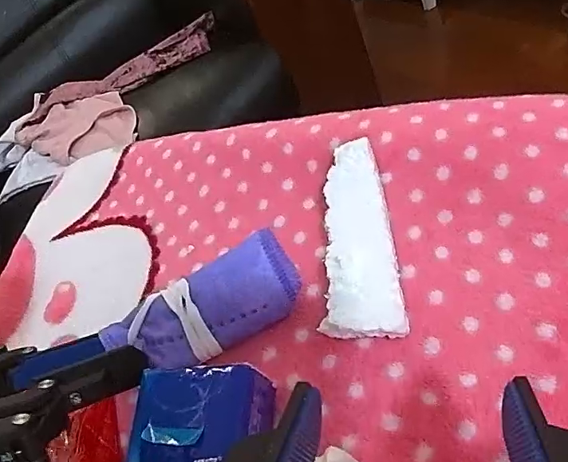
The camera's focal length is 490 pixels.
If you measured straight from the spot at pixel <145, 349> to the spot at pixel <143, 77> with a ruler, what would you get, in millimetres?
725 mm

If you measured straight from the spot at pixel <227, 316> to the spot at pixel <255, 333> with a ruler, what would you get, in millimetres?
15 mm

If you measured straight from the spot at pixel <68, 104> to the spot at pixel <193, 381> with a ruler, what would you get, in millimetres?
840 mm

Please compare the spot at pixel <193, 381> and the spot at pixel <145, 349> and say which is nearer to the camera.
the spot at pixel <193, 381>

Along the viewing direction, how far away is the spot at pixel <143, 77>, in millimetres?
829 mm

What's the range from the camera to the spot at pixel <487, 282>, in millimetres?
179 mm

